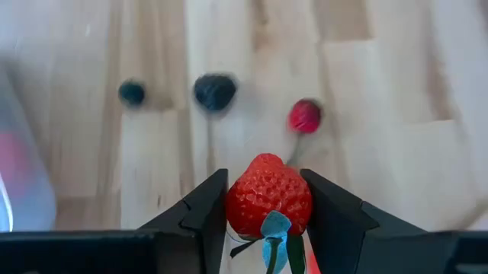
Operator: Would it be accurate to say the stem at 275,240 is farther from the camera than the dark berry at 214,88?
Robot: no
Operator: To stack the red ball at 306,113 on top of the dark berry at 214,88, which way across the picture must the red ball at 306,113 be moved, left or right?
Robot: left
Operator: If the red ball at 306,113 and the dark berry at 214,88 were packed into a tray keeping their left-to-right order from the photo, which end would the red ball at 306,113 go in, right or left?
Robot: right
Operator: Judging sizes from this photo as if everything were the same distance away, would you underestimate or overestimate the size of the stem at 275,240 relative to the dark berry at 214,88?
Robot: overestimate
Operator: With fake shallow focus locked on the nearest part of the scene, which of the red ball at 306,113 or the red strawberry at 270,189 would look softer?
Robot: the red ball
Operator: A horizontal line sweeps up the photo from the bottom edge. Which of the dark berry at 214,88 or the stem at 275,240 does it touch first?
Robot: the stem
